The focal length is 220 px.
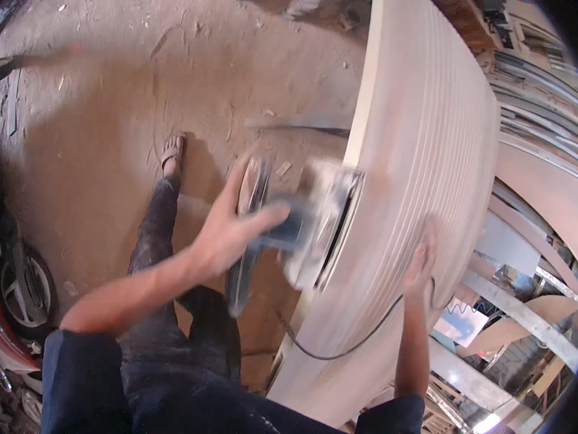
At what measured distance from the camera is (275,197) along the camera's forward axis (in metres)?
0.264

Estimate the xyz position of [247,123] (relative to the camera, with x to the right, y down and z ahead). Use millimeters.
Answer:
(-176, -412, 900)

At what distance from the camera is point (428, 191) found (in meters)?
0.377

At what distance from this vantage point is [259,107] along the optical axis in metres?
0.902

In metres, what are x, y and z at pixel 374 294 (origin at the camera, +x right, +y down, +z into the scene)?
(0.175, 0.153, 0.405)

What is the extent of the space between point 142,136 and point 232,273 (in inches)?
32.34

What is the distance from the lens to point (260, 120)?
92.2cm

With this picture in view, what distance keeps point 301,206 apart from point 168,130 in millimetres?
806

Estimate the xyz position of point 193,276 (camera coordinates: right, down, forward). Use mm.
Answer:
(-108, 68, 231)

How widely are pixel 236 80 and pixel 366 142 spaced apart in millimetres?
809

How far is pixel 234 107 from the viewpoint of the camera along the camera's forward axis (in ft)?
2.835

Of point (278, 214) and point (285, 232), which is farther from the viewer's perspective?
point (285, 232)

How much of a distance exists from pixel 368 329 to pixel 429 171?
36.9cm

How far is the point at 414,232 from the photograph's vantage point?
15.57 inches

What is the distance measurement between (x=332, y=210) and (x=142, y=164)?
2.873 feet

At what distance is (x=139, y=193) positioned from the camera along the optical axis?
32.39 inches

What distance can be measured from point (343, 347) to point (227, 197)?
1.392ft

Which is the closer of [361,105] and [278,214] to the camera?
[278,214]

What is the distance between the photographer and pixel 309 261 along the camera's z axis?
29.1cm

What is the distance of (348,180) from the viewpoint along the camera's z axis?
0.266 metres
